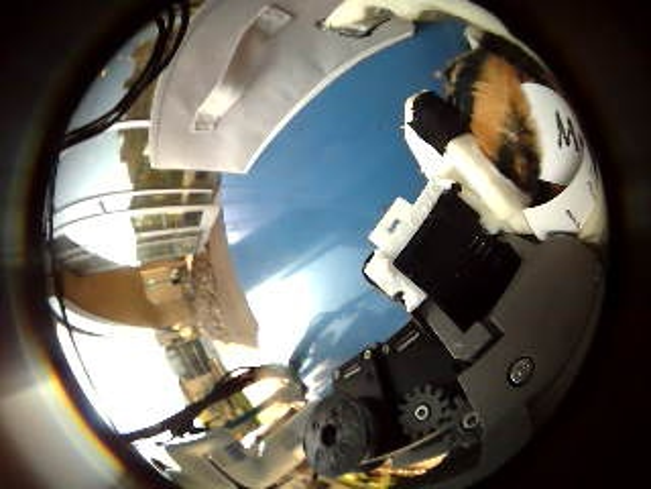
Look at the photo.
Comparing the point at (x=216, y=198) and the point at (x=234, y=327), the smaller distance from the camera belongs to the point at (x=216, y=198).
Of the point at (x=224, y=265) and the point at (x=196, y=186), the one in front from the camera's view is the point at (x=196, y=186).
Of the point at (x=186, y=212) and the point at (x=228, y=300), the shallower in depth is the point at (x=186, y=212).
